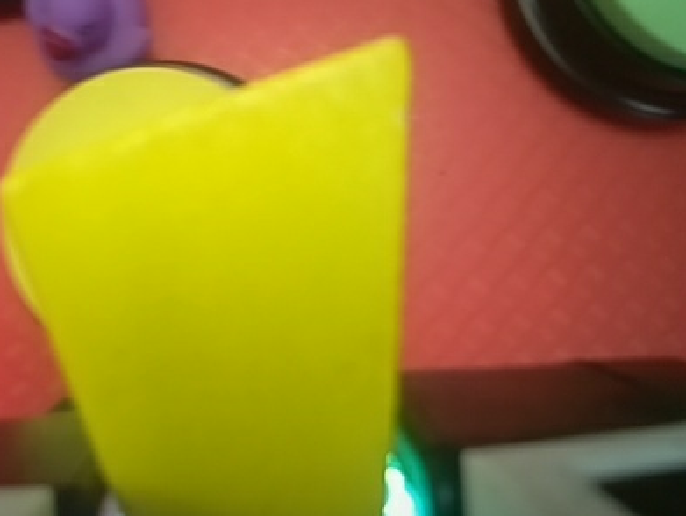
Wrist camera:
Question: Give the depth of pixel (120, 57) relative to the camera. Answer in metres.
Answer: The camera is 0.151 metres from pixel (120, 57).

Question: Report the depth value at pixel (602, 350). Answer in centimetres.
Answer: About 17.7 centimetres.

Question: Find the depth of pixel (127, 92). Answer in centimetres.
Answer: Approximately 13.3 centimetres.

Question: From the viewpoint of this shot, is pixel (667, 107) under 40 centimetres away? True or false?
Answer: True

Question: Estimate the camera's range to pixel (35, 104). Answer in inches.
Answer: I'd estimate 6.2 inches.

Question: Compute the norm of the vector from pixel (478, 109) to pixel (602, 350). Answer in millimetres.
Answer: The distance is about 79 millimetres.

